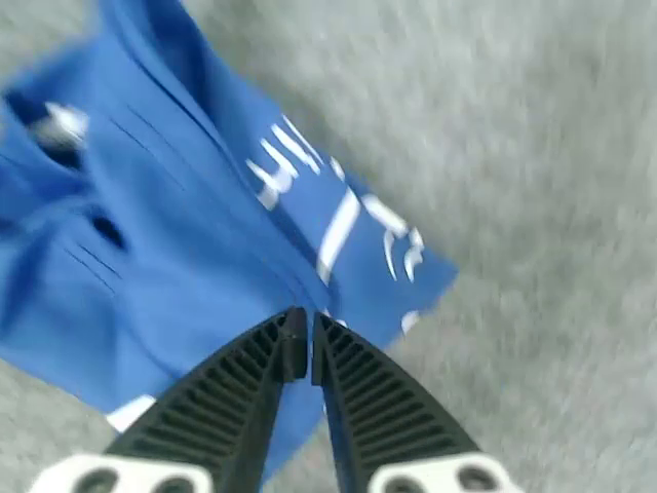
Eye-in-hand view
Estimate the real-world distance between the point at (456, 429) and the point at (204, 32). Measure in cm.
15.8 cm
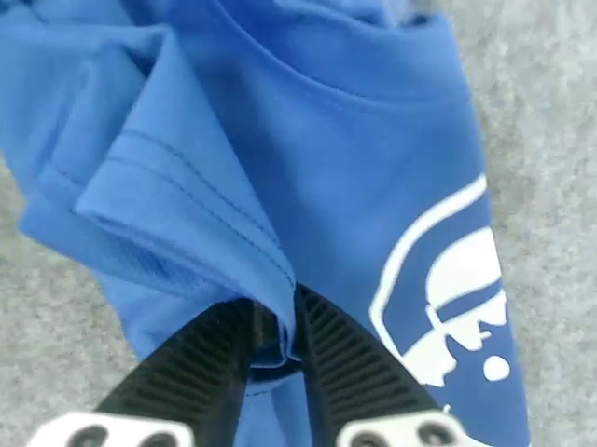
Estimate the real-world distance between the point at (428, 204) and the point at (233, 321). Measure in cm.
7.0 cm
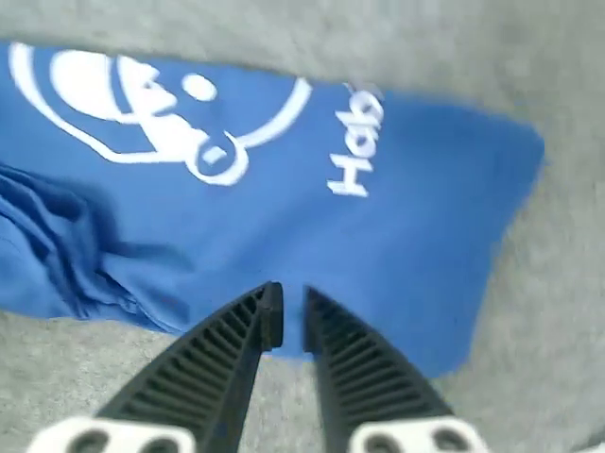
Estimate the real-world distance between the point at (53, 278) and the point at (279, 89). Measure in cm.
14.2 cm
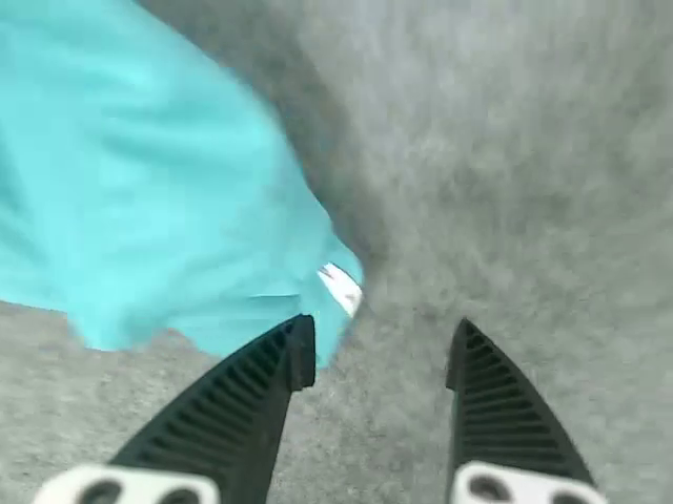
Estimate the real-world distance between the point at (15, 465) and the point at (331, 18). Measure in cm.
23.7 cm
